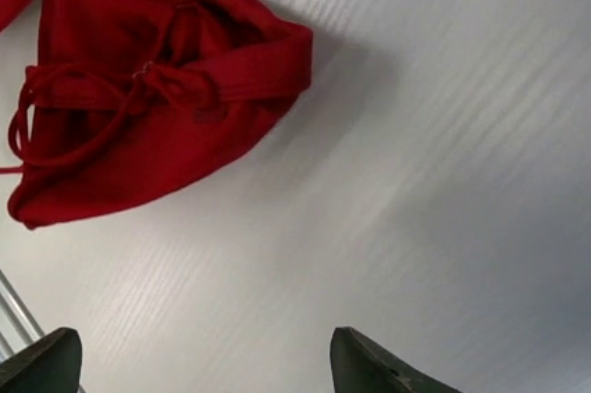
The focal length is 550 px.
The range from the camera to the red bra is 0.221m.
Centering the tool tip on the red bra calls for a sideways translation of 0.018m left.
